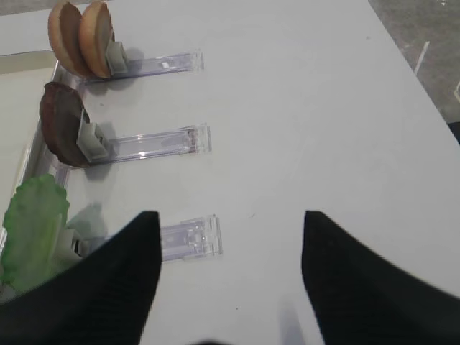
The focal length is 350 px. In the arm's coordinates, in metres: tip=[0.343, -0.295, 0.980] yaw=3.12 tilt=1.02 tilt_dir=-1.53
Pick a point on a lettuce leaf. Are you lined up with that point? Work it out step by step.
Lettuce leaf: at (32, 223)
Spot straight below the gripper: (255, 343)
Error right in the picture ~ -0.169 m
Error up in the picture ~ 0.074 m
Picture right, in the arm's axes = (cos(yaw), sin(yaw)) = (cos(3.12), sin(3.12)) = (-1.000, 0.022)
Picture up, in the arm's axes = (-sin(yaw), cos(yaw)) = (-0.022, -1.000)
Move = error right * picture right + error up * picture up = -0.169 * (-1.000, 0.022) + 0.074 * (-0.022, -1.000) = (0.167, -0.078) m
Goal = tip + move = (0.343, -0.295) + (0.167, -0.078) = (0.510, -0.373) m
Distance to move = sqrt(0.167**2 + (-0.078)**2) = 0.184 m
Lined up (within 0.02 m)? 0.184 >= 0.02, so no
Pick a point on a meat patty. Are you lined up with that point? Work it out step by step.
Meat patty: at (61, 122)
Spot straight below the gripper: (255, 343)
Error right in the picture ~ -0.180 m
Error up in the picture ~ 0.187 m
Picture right, in the arm's axes = (cos(yaw), sin(yaw)) = (cos(3.12), sin(3.12)) = (-1.000, 0.022)
Picture up, in the arm's axes = (-sin(yaw), cos(yaw)) = (-0.022, -1.000)
Move = error right * picture right + error up * picture up = -0.180 * (-1.000, 0.022) + 0.187 * (-0.022, -1.000) = (0.176, -0.191) m
Goal = tip + move = (0.343, -0.295) + (0.176, -0.191) = (0.519, -0.486) m
Distance to move = sqrt(0.176**2 + (-0.191)**2) = 0.260 m
Lined up (within 0.02 m)? 0.260 >= 0.02, so no
